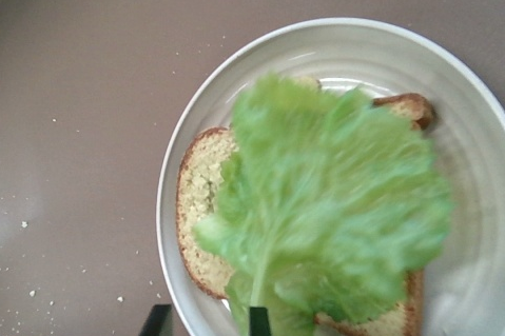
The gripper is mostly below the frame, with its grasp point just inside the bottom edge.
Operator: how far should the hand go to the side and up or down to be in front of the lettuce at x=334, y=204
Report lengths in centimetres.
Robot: Go 4.9 cm right and 5.1 cm up.
